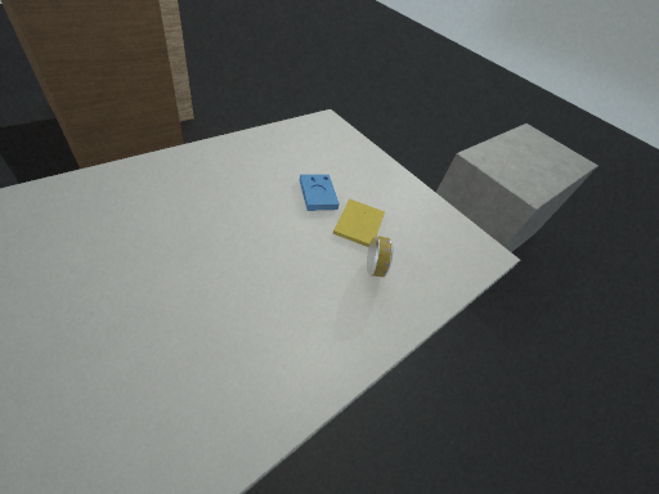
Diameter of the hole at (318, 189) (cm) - 4 cm
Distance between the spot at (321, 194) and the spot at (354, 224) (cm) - 12 cm
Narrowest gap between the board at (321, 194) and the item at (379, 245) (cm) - 15 cm
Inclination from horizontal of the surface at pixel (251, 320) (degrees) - 0°
